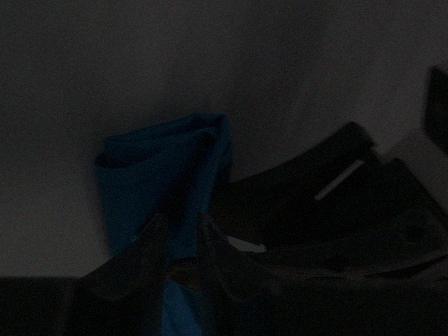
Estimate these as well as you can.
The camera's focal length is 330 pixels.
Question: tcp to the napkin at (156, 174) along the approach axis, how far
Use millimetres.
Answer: 38

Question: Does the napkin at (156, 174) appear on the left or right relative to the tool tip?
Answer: left

